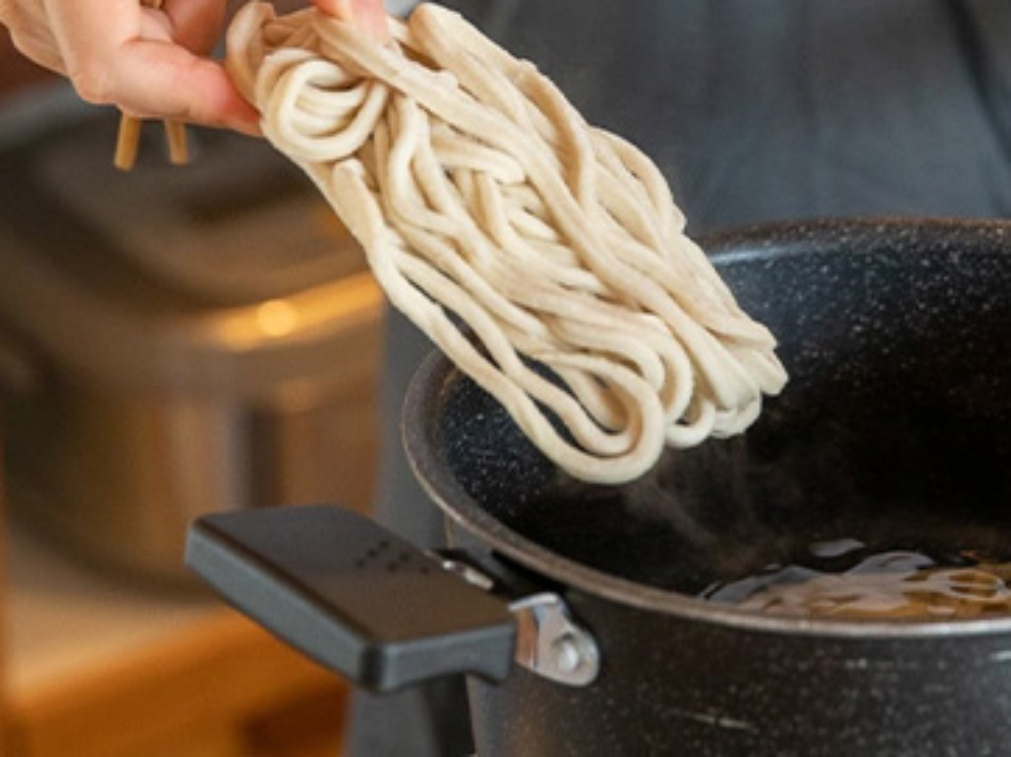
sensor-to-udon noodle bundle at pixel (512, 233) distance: 90.1 centimeters.
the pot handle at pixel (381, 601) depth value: 77.7 centimeters.
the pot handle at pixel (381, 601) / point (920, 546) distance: 22.1 centimeters.
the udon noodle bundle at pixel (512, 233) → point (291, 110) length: 6.1 centimeters.
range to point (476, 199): 90.1 centimeters.
